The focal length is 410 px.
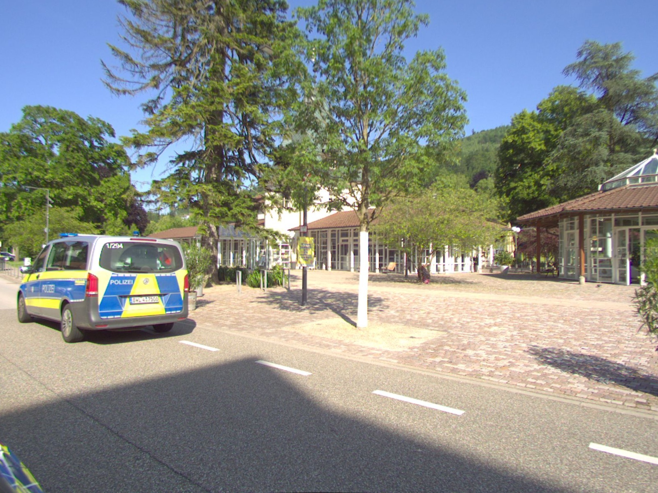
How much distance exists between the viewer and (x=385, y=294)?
49.2ft

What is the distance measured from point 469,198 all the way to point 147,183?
13573 mm

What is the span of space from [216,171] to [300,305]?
28.7 ft

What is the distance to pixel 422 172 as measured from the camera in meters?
7.66

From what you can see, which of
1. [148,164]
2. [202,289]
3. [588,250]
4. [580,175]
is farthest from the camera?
[580,175]

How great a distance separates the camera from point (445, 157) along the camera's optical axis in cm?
902

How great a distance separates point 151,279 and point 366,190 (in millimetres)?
4427

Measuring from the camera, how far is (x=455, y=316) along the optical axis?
32.5ft

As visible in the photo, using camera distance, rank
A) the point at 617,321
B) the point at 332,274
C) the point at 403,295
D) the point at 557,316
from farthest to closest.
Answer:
the point at 332,274 > the point at 403,295 > the point at 557,316 > the point at 617,321

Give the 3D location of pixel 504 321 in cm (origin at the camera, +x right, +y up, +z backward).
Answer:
(389, -162, -917)

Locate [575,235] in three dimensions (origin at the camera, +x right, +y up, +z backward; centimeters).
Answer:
(1269, 56, -2138)

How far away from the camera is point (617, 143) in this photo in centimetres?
3599

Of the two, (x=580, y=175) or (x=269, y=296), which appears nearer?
(x=269, y=296)

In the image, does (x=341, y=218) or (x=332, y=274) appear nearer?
(x=332, y=274)

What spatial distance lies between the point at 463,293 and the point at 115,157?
54350 mm

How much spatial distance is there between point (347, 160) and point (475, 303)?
647cm

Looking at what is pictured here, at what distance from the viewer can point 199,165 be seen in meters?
16.5

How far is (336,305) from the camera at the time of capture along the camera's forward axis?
12.4m

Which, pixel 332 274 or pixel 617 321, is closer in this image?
pixel 617 321

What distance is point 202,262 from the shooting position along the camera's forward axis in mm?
7378

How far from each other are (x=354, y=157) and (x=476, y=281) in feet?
52.8

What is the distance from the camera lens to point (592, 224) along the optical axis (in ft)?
67.3

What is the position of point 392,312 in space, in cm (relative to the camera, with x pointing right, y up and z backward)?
(165, -168, -1081)
